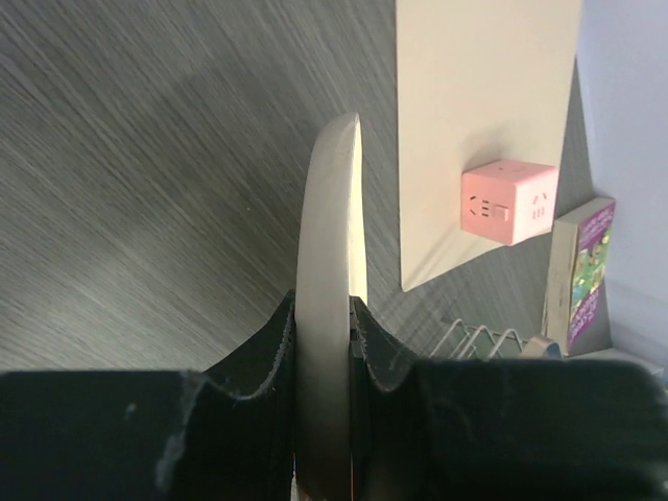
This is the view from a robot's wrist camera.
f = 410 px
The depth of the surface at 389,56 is 29.5 centimeters.
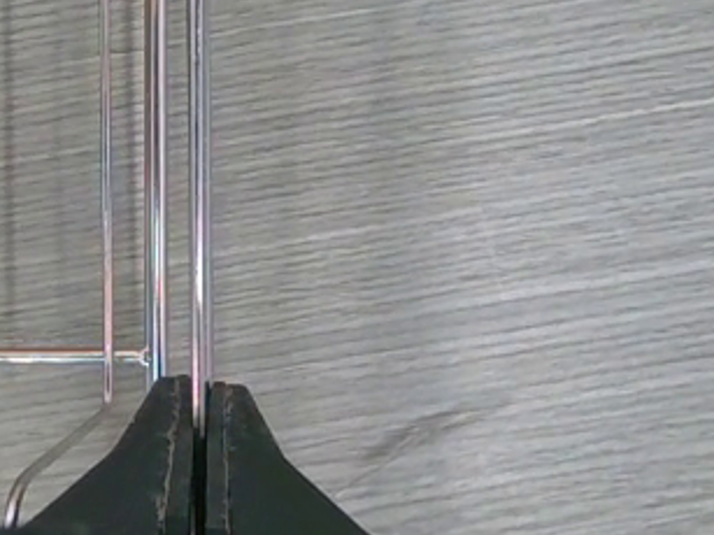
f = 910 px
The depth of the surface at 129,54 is 22.0 centimeters.
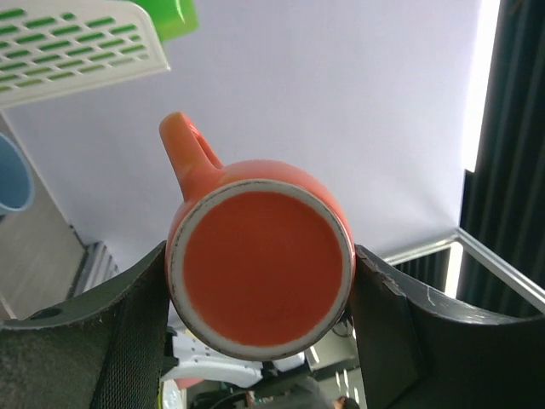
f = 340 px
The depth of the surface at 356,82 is 68.6 centimeters.
